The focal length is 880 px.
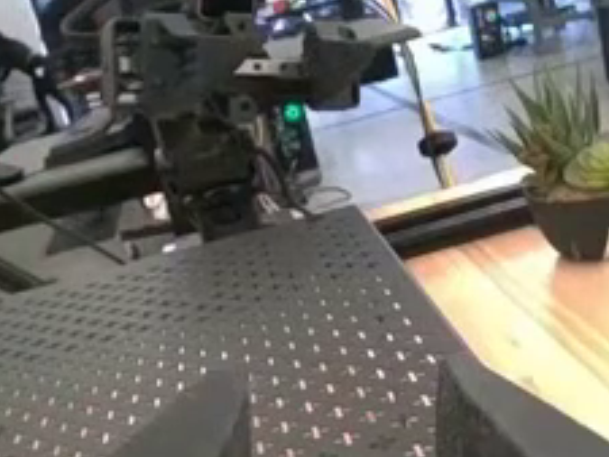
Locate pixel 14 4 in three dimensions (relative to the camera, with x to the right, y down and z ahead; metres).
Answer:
(-1.815, -1.403, 5.424)

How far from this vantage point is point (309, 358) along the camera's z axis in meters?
0.291

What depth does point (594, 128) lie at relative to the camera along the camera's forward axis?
0.694 meters

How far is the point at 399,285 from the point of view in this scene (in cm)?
34.2

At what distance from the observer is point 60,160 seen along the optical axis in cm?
139.8

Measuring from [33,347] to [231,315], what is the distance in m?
0.087

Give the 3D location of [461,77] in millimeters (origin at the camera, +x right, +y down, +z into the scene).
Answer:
(1012, -982, 5768)

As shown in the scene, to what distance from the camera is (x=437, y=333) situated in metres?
0.291

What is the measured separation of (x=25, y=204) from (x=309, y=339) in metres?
1.096

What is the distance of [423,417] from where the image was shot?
0.241 m

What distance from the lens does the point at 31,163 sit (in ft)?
4.771

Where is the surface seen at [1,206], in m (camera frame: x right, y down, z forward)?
(-0.461, -0.033, 1.313)

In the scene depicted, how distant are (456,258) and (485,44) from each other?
5213mm

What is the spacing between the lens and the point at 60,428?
285 mm

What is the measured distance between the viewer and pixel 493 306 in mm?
638
